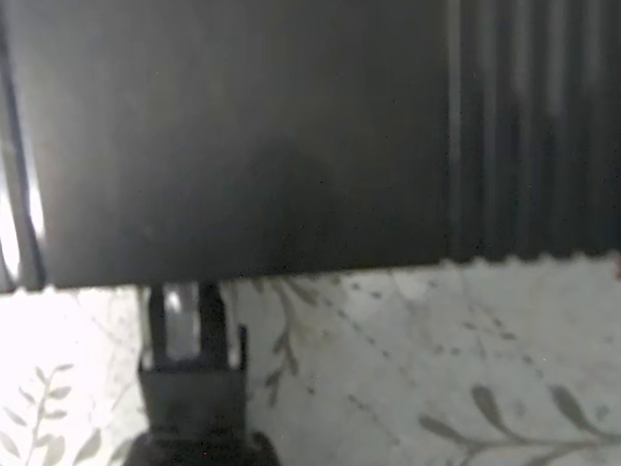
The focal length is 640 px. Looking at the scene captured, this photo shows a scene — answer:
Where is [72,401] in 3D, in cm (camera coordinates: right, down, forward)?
(-3.7, 2.4, 9.9)

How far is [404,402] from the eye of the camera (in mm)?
103

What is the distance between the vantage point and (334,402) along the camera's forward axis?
0.336ft

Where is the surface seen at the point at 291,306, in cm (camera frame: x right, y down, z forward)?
(-0.4, 0.9, 9.5)

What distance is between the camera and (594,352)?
0.335ft

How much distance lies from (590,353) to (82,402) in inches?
2.92

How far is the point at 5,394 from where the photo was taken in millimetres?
98

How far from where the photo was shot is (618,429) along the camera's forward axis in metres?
0.108

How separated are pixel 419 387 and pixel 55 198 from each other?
6.4 centimetres

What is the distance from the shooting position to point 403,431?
105 mm

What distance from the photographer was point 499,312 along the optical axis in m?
0.098

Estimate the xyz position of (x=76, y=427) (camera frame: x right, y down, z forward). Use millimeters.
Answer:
(-37, 28, 101)

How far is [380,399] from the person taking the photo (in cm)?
10.3

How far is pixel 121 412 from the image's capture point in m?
0.100
